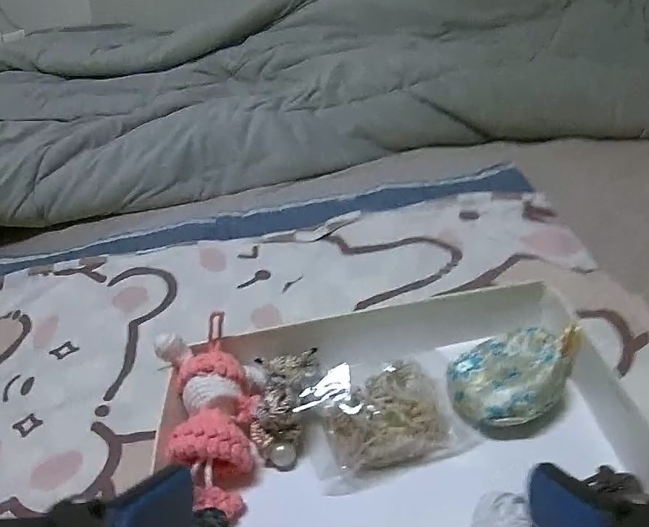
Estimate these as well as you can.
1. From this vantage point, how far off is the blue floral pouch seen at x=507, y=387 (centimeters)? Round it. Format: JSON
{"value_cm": 35}
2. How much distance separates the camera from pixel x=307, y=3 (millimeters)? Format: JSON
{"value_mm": 1045}
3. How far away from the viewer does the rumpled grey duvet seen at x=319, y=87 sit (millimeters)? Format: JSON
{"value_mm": 812}
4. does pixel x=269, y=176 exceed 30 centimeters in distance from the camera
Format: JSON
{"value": true}
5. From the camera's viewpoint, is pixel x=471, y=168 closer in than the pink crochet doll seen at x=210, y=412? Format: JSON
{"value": false}
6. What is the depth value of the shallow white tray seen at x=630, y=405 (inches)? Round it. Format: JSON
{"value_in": 12}
